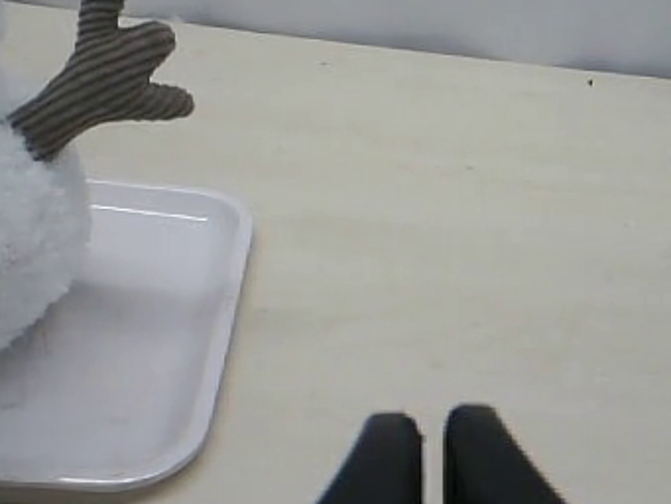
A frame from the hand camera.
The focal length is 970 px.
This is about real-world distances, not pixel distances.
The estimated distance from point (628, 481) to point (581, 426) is three centimetres.
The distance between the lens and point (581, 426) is forty centimetres.
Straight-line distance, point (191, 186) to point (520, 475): forty-four centimetres.
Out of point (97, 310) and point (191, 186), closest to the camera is point (97, 310).
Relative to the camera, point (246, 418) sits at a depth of thirty-nine centimetres.
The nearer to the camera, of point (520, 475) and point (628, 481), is point (520, 475).
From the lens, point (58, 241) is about thirty-six centimetres away.
